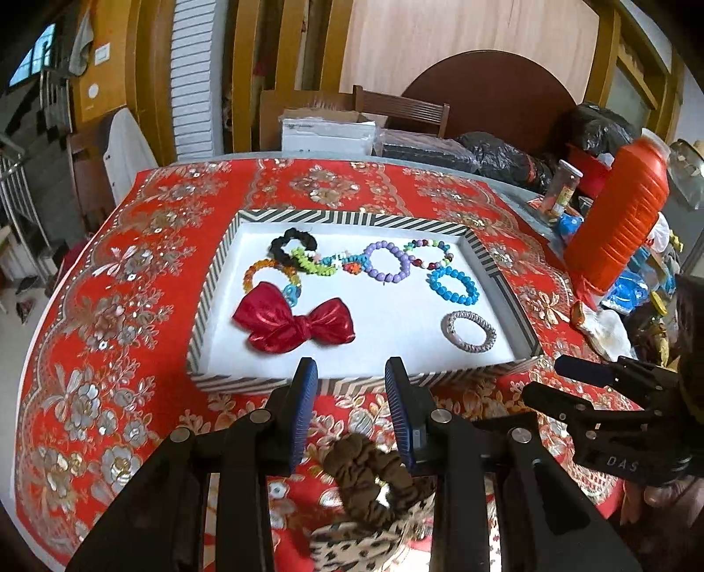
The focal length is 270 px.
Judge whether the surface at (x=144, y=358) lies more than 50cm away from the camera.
no
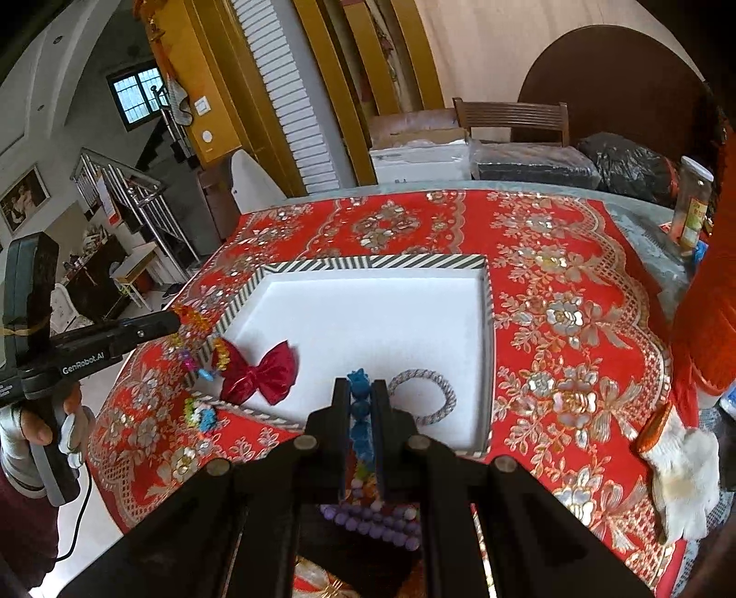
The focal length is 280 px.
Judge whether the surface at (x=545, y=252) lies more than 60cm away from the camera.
no
